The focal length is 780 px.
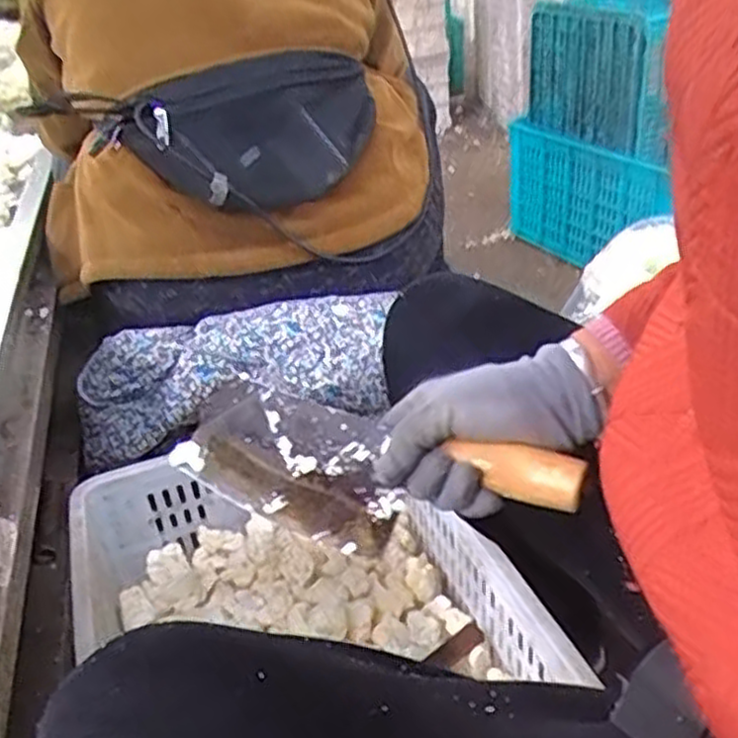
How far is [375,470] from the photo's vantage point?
1.512 ft

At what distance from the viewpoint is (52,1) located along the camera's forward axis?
29.92 inches

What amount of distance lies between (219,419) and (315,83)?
40.9 cm

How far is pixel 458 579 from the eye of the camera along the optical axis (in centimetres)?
75.1

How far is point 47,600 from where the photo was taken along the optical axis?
2.378 feet

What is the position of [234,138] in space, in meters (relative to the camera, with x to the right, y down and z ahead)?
(-0.127, -0.217, 0.733)

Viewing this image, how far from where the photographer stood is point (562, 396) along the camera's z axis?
0.43m

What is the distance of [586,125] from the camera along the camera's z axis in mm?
1619

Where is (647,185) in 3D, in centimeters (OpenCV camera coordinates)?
(53.6, -35.3, 149.3)

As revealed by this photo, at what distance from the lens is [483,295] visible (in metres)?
0.60

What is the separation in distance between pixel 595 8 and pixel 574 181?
0.34 metres

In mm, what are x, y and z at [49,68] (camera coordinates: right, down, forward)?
(-345, -324, 838)

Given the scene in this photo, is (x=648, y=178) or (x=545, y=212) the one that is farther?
(x=545, y=212)

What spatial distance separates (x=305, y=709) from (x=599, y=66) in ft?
5.06

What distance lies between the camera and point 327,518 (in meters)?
0.47

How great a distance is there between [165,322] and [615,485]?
68.0 centimetres

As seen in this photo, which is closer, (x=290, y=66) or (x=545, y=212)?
(x=290, y=66)

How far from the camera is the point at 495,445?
437 millimetres

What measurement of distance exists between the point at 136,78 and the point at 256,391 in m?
0.41

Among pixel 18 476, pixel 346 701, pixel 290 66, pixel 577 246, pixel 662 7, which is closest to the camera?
pixel 346 701

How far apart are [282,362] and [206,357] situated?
79 millimetres

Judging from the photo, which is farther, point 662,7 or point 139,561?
point 662,7

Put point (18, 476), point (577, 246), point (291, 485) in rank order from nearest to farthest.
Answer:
point (291, 485), point (18, 476), point (577, 246)
